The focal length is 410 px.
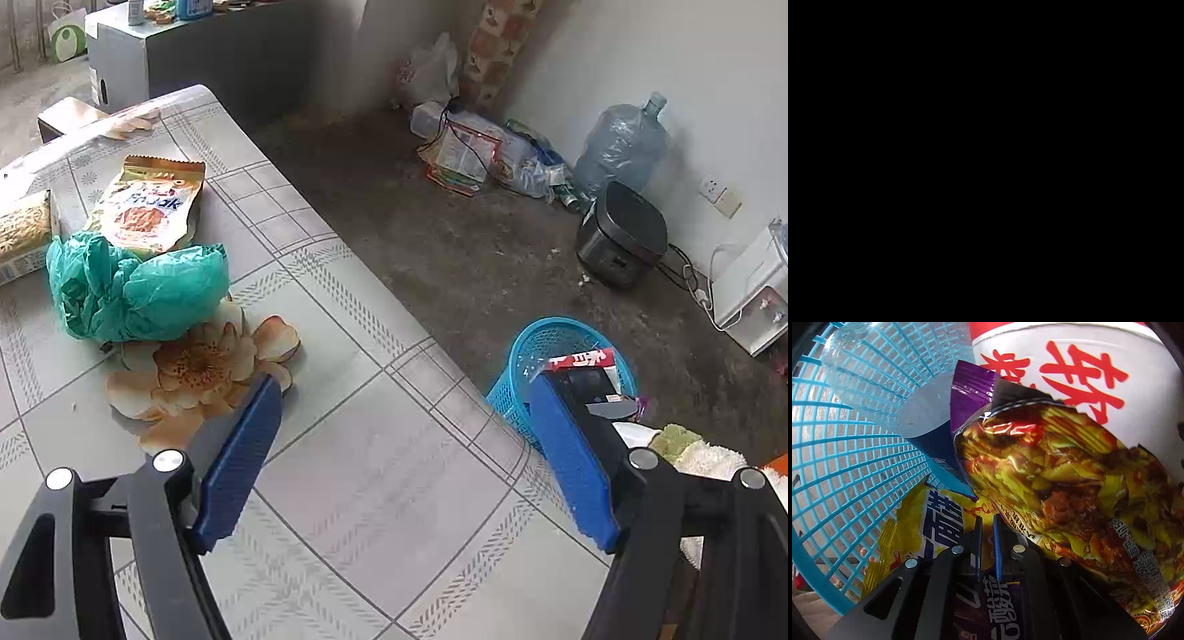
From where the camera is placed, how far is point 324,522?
0.182 meters

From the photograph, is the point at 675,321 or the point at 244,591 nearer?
the point at 244,591

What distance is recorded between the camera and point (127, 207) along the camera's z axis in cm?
24.1

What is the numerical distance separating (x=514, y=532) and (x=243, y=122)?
1.176 m

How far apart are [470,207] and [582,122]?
66.8 cm

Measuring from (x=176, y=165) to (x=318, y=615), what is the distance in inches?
12.04

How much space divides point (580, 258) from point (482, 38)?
832 millimetres

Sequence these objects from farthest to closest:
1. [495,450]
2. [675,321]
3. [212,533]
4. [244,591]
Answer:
1. [675,321]
2. [495,450]
3. [244,591]
4. [212,533]

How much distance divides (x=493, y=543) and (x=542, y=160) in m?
1.321

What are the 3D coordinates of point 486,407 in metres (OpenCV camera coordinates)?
(0.059, 0.057, 0.257)

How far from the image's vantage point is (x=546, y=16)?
3.674ft

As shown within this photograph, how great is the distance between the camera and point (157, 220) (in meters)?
0.238

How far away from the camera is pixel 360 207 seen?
1019 mm

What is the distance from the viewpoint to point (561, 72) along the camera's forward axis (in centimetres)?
123.0

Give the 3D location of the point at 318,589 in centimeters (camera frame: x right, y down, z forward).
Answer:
(-3.6, 12.9, 16.2)

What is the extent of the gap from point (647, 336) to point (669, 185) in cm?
66.1

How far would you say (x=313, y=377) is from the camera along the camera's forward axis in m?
0.224

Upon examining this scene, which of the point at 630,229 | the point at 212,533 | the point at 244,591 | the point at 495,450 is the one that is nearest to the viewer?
the point at 212,533

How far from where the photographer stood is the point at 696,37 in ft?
2.759

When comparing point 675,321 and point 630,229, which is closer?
point 630,229

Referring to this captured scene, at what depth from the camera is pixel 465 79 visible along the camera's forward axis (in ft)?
4.263

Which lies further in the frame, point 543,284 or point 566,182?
point 566,182

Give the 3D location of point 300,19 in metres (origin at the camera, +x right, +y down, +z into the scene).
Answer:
(-0.277, -0.838, 0.914)
